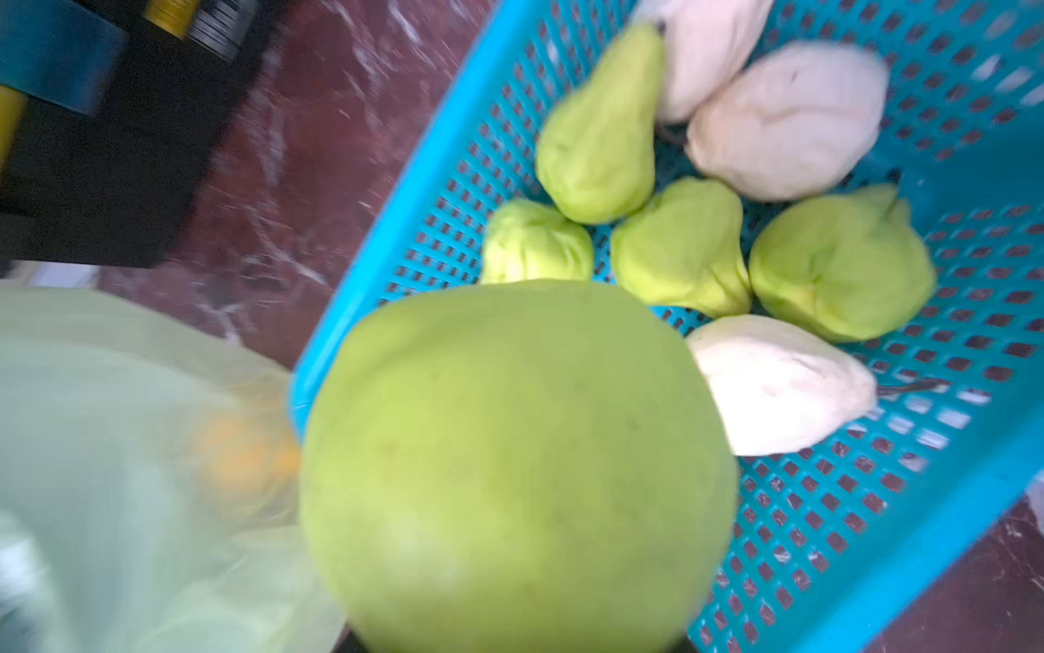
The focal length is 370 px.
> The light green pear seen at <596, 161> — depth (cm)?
19.9 cm.
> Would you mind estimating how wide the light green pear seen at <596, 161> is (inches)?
2.3 in.
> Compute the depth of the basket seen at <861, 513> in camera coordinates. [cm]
15.7 cm.
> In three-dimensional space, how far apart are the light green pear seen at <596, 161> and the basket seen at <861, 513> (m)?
0.193 m.
